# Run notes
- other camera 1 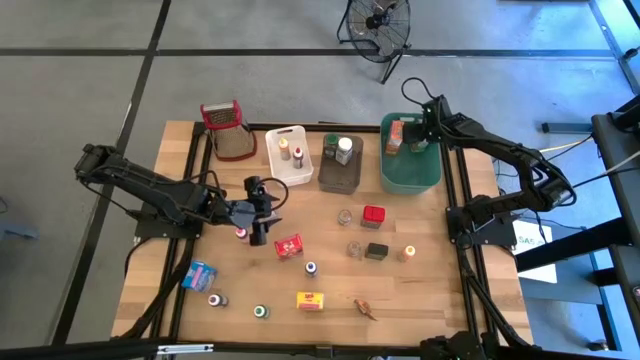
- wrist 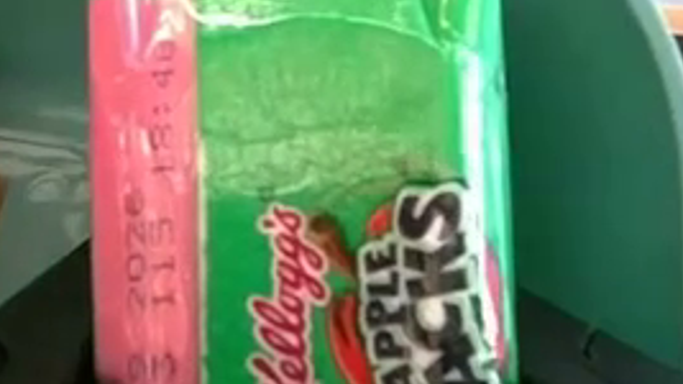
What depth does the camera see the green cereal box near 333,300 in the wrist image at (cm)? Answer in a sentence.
The green cereal box near 333,300 in the wrist image is at a depth of 7.0 cm.
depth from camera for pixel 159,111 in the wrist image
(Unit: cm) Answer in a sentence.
The depth of pixel 159,111 in the wrist image is 7.0 cm.
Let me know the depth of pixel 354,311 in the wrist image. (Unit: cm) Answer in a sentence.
The camera depth at pixel 354,311 in the wrist image is 7.0 cm.
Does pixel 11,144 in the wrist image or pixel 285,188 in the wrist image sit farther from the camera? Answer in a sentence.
For pixel 11,144 in the wrist image versus pixel 285,188 in the wrist image, the deeper object is pixel 11,144 in the wrist image.
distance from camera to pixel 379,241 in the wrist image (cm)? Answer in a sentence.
Pixel 379,241 in the wrist image is at a depth of 7.1 cm.
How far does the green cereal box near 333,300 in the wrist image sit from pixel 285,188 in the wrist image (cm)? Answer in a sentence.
The estimated distance from the green cereal box near 333,300 in the wrist image to pixel 285,188 in the wrist image is 1.0 cm.
